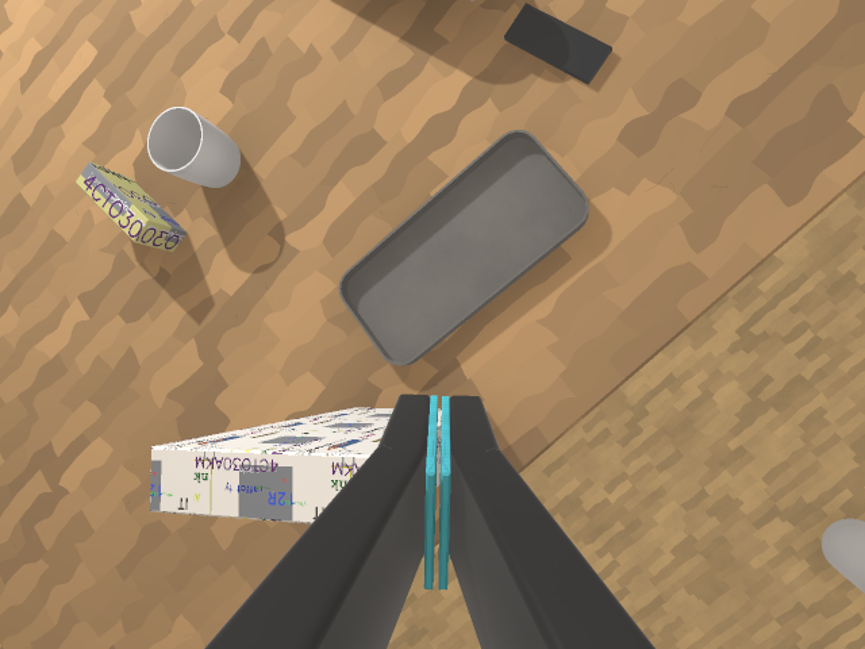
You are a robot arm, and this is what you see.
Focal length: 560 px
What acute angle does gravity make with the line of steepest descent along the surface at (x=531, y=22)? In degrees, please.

90°

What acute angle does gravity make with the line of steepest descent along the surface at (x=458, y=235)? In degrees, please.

90°

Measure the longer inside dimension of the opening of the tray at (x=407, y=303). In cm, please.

16 cm

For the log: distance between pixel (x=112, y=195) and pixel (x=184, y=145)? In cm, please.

6 cm

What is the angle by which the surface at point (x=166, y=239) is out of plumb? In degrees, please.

0°

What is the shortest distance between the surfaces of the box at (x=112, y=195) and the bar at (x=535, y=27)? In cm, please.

27 cm

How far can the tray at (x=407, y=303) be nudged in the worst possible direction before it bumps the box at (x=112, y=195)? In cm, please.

14 cm

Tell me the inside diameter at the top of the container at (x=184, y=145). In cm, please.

4 cm

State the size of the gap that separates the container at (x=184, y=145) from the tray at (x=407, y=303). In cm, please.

12 cm

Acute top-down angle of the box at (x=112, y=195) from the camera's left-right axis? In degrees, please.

41°

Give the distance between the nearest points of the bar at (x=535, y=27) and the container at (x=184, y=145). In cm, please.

21 cm

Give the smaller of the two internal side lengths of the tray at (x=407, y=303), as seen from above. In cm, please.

7 cm

